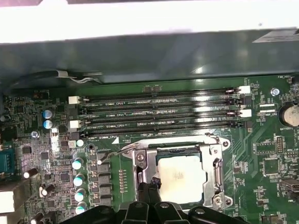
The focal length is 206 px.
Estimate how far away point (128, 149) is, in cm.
18.7
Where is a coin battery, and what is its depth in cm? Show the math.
Pixel: (291, 114)
Edge pixels: (289, 102), (289, 126)
Span in pixels = 126 - 102 = 24 px
True span ~ 2.3 cm
Distance from the camera = focal length * true span / span in pixels = 206 * 2.3 / 24 = 19.7 cm
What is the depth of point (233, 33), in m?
0.082
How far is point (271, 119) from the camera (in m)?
0.198
